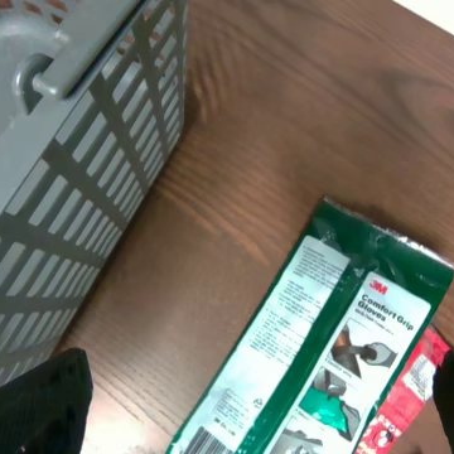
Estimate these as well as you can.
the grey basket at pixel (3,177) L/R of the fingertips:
left
